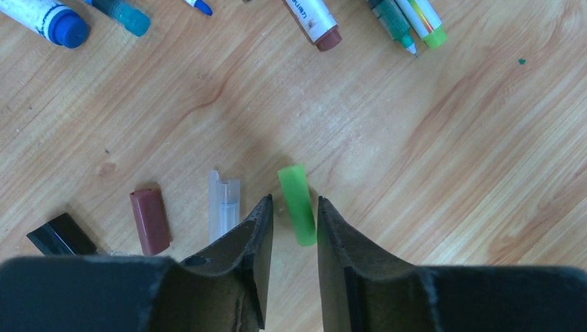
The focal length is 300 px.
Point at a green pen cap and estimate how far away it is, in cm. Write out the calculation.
Location: (299, 207)
Edge pixels: (288, 208), (312, 202)
Size in the image = sqrt((312 - 288)^2 + (208 - 202)^2) = 25 px
True size: about 1.2 cm
Distance from the camera = focal length * true size / size in the image = 300 * 1.2 / 25 = 14.4 cm
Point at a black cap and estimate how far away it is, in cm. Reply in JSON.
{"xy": [61, 235], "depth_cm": 13.2}
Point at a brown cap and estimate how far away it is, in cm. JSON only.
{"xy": [149, 221], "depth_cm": 13.9}
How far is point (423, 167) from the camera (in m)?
0.16
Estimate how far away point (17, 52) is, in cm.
12.5
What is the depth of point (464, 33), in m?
0.15
